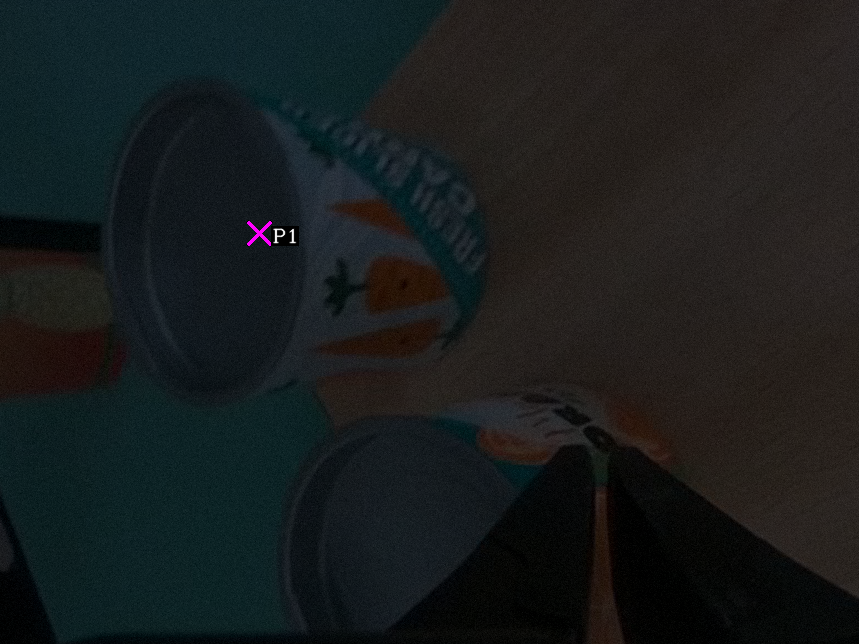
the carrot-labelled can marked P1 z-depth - 14.1 cm
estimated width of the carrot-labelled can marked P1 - 5.9 cm
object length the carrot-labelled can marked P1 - 8.4 cm
